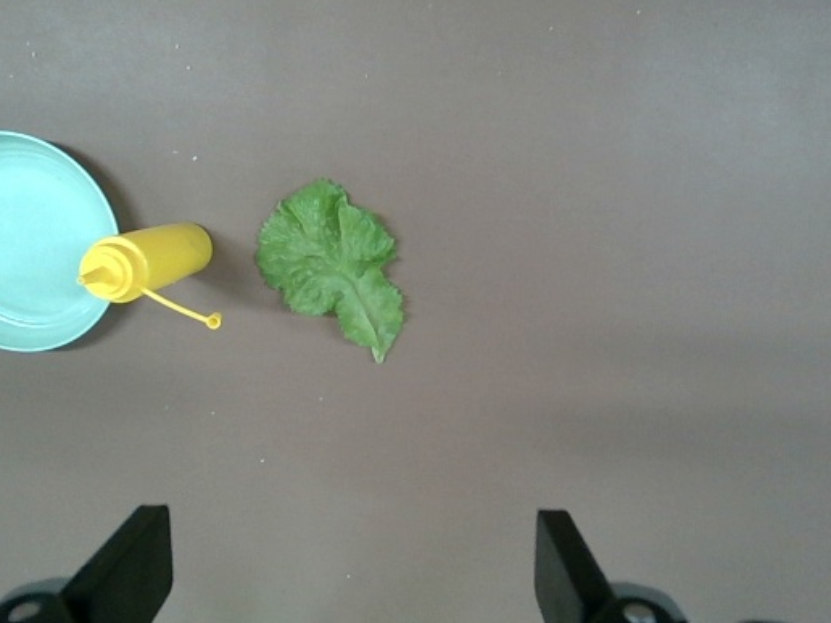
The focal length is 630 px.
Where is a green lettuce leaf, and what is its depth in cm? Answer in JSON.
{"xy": [326, 250], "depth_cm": 55.5}
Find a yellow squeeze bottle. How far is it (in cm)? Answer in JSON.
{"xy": [126, 266], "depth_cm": 42.8}
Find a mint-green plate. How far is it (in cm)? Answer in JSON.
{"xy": [4, 214], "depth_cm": 56.9}
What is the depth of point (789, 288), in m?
0.55
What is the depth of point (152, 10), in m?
0.53
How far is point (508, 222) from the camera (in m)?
0.55
